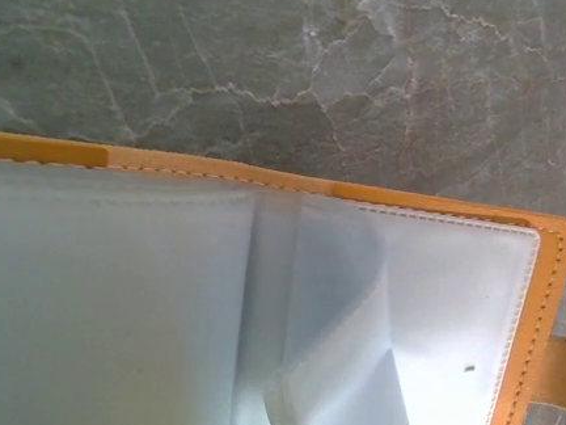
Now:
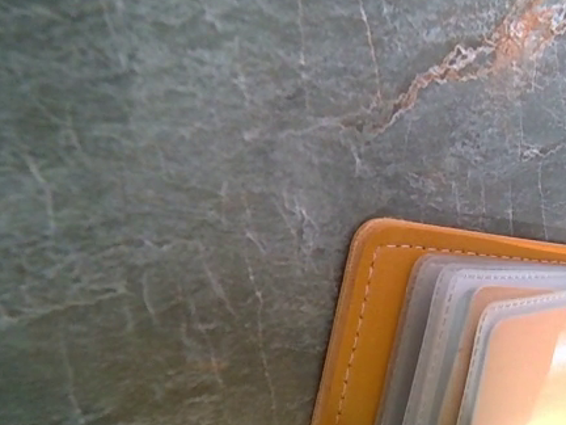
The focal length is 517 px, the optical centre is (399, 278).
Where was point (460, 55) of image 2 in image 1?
out of view
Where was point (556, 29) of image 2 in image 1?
out of view
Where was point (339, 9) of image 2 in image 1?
out of view
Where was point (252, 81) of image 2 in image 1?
out of view
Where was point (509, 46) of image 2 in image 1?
out of view
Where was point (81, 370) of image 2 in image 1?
out of view
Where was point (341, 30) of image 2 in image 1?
out of view
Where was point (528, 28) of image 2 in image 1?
out of view
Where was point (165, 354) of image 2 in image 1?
out of view
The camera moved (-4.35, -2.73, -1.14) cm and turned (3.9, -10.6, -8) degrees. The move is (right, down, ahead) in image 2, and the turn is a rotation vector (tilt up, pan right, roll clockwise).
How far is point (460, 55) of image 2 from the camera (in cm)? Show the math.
Match in image 1: out of view, so can't triangulate
Estimated depth ≈ 8.3 cm
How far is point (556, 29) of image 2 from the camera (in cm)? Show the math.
Match in image 1: out of view, so can't triangulate
Estimated depth ≈ 9.3 cm
